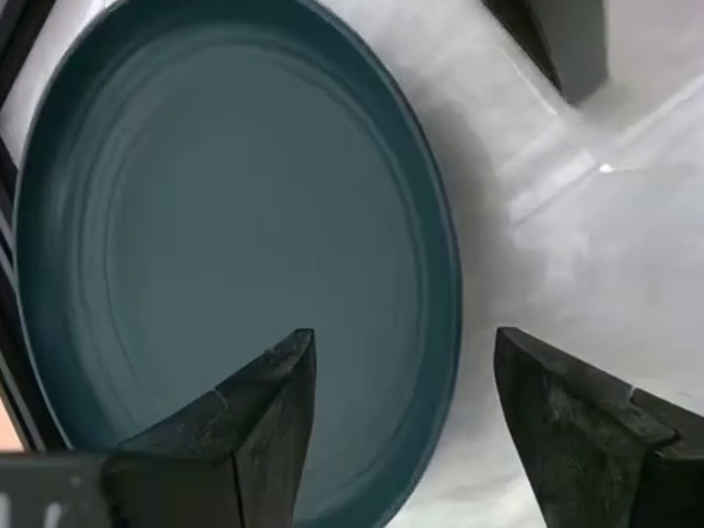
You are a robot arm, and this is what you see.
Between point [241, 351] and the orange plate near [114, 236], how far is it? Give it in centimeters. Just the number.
Not found.
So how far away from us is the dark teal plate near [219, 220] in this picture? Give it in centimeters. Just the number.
18.4
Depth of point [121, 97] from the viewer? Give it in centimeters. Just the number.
19.4
